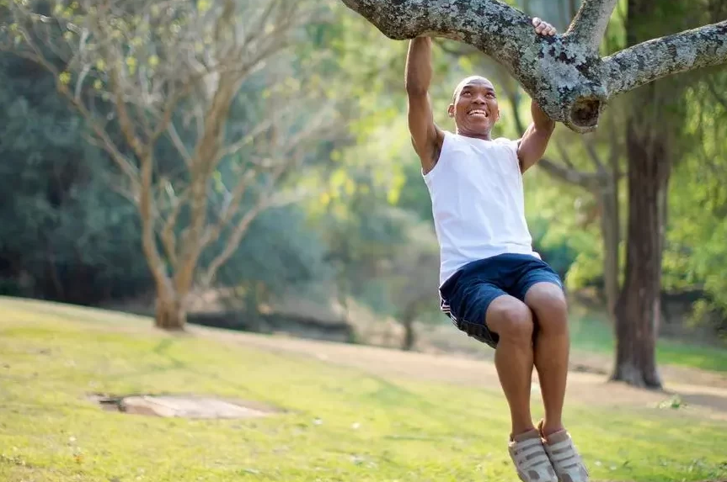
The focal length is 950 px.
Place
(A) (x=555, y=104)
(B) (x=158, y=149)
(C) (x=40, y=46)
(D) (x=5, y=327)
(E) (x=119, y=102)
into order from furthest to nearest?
(B) (x=158, y=149)
(C) (x=40, y=46)
(E) (x=119, y=102)
(D) (x=5, y=327)
(A) (x=555, y=104)

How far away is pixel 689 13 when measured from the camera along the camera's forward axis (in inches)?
387

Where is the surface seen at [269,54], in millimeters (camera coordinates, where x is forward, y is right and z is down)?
(14587, -1436, -2855)

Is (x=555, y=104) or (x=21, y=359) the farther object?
(x=21, y=359)

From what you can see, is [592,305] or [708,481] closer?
[708,481]

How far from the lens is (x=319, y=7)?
15.6m

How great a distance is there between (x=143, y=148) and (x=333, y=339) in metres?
12.3

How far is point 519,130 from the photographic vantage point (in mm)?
13986

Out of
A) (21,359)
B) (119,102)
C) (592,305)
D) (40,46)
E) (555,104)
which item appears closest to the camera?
(555,104)

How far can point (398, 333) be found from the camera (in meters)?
26.5

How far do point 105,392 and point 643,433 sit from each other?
180 inches

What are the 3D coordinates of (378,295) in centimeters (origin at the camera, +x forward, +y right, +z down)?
(2707, 44, 155)

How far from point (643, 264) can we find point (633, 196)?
0.91 metres

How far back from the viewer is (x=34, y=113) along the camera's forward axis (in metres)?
20.7

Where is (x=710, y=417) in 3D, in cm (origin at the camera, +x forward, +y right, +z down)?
(923, 341, 174)

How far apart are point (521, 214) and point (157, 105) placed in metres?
16.1

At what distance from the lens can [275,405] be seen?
27.9 feet

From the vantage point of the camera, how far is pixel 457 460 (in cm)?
663

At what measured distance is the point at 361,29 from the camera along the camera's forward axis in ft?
50.9

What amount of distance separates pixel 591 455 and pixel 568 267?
2721 cm

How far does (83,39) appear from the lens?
13.6 meters

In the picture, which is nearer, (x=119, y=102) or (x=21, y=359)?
(x=21, y=359)

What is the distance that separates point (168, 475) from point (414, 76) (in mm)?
2768
